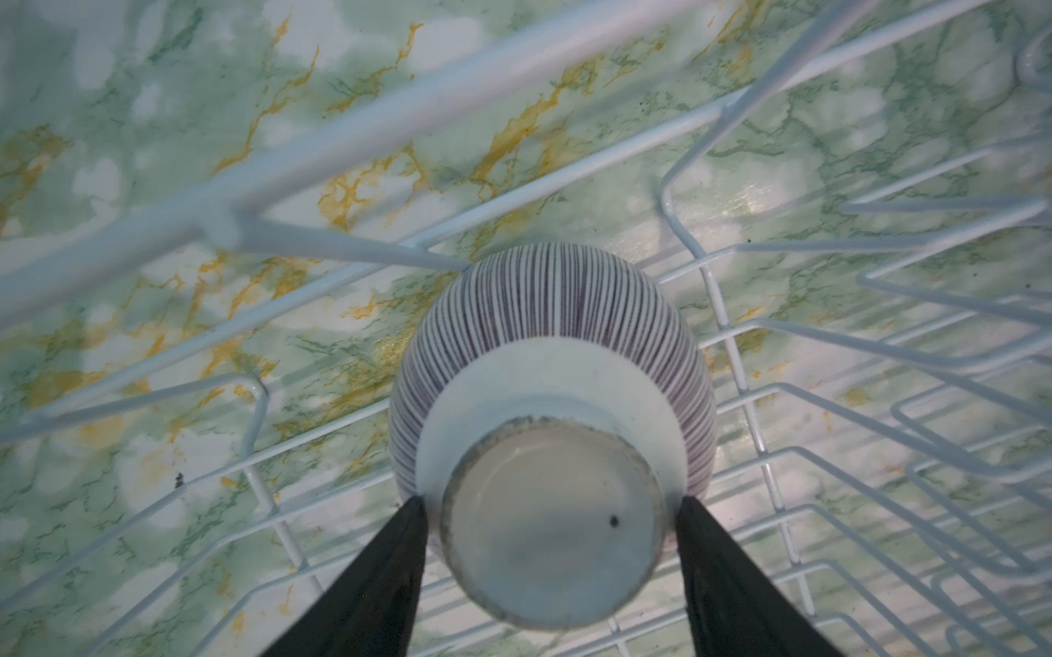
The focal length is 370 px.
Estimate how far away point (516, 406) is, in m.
0.082
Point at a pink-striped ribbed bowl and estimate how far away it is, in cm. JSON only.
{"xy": [553, 407], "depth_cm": 8.0}
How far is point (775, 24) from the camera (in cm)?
14.2
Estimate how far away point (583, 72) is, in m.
0.144
